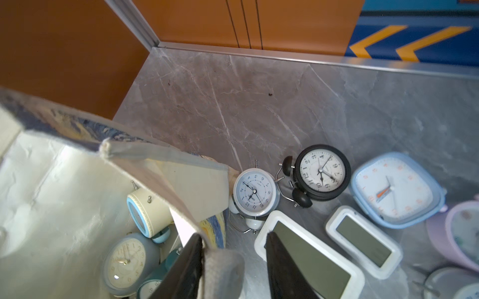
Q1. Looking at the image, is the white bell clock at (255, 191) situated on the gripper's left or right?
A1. Right

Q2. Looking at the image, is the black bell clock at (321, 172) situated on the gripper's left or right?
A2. Right

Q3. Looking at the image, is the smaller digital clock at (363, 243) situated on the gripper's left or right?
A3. Right

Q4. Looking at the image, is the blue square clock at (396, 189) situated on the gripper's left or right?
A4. Right

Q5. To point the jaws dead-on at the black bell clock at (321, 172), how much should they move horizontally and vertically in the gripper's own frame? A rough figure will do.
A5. Right 14 cm, down 7 cm

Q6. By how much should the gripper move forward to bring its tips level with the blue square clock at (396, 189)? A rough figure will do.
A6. 13 cm

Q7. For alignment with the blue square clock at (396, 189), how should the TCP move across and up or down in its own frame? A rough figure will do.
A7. Right 24 cm, down 8 cm

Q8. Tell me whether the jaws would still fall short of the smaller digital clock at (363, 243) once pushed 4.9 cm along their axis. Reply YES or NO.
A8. YES

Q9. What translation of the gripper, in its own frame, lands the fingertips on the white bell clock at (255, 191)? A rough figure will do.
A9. Right 3 cm, down 11 cm, forward 17 cm

